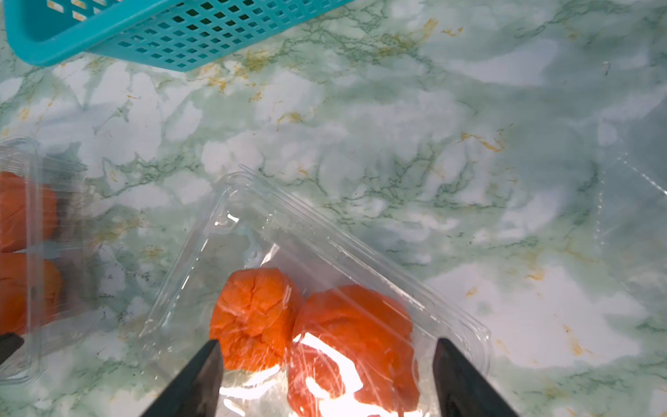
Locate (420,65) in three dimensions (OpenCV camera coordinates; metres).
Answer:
(0.064, -0.099, 0.220)

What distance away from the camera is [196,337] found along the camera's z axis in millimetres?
248

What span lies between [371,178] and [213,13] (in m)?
0.151

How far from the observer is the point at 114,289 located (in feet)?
0.875

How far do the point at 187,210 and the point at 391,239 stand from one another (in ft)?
0.560

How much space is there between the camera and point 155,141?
10.40 inches

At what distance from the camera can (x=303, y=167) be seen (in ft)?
0.771

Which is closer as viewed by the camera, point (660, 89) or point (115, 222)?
point (660, 89)

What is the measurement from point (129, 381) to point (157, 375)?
29mm

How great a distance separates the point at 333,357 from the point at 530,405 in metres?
0.133

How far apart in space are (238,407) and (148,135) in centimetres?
22.7

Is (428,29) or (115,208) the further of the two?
(115,208)

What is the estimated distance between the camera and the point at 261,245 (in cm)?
23.9

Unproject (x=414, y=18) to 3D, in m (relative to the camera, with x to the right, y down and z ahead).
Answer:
(0.060, -0.134, 0.222)

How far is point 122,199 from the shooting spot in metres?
0.269

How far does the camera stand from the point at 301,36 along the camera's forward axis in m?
0.239

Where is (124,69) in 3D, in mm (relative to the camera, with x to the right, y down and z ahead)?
(-203, -126, 275)

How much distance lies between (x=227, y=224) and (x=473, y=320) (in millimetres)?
190

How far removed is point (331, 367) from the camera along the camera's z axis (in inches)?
6.39

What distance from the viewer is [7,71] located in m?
0.308
